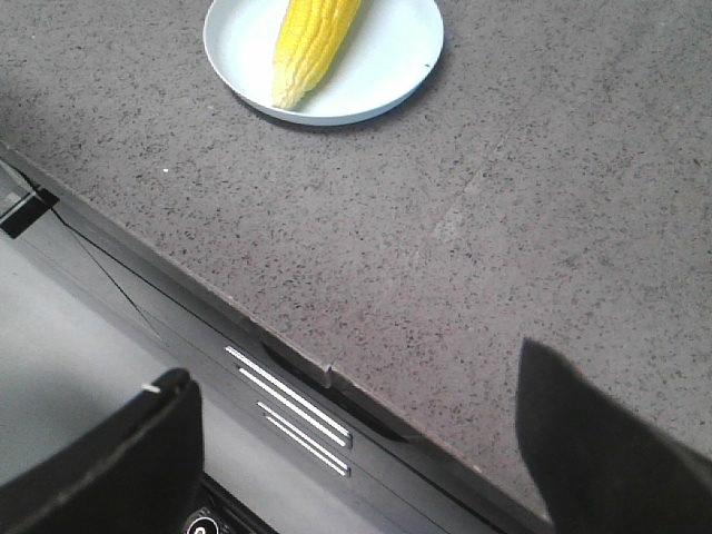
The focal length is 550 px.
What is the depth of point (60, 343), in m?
1.148
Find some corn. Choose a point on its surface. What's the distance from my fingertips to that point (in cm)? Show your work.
Where the fingertips would meet: at (366, 404), depth ≈ 11.7 cm
Corn: at (315, 25), depth ≈ 39.3 cm
Forward = object depth - fingertip depth = 39.3 - 11.7 = 27.6 cm
Right of the fingertips ≈ -3.0 cm
Down from the fingertips ≈ -19.6 cm
Distance = √(forward² + right² + down²) = √(27.6² + (-3.0)² + (-19.6)²) = 34.0 cm
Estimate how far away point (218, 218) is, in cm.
36.5
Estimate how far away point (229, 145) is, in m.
0.395
